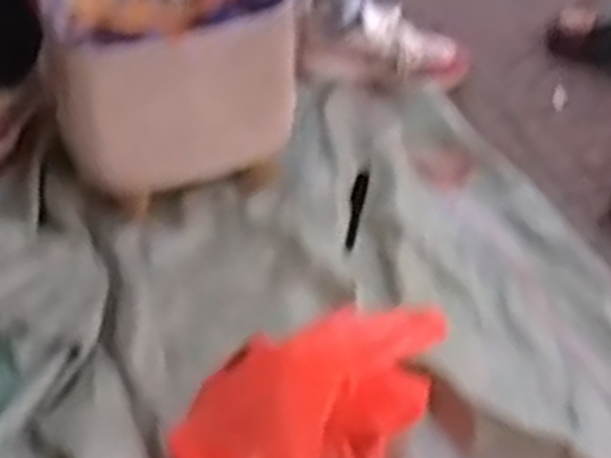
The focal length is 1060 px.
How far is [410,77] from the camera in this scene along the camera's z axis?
51.95 inches

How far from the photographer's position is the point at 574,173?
124.1 centimetres

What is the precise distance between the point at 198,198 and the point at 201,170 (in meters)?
0.053

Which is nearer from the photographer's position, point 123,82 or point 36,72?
point 123,82

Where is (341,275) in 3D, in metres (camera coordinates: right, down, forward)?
(0.037, 0.048, 1.114)

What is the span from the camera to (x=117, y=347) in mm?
1034

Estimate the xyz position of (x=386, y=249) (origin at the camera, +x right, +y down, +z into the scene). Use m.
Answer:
(0.086, 0.022, 1.136)

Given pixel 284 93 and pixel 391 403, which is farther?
pixel 284 93

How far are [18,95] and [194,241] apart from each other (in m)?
0.290

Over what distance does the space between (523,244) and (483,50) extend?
0.371 m

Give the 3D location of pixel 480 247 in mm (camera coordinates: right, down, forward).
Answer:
(185, 19, 1139)

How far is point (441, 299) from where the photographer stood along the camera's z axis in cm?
109.6

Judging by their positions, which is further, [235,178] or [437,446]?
[235,178]

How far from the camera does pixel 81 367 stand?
100.2 centimetres

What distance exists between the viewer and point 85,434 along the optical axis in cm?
91.0

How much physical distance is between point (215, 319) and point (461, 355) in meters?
0.251

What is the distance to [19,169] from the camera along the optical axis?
3.906 ft

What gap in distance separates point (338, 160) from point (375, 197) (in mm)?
68

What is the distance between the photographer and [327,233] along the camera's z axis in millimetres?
1163

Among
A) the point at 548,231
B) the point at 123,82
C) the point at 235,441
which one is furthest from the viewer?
the point at 548,231

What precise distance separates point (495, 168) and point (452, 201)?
3.08 inches

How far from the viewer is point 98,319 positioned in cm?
105.5

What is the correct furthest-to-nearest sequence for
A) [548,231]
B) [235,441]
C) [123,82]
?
[548,231] > [123,82] > [235,441]
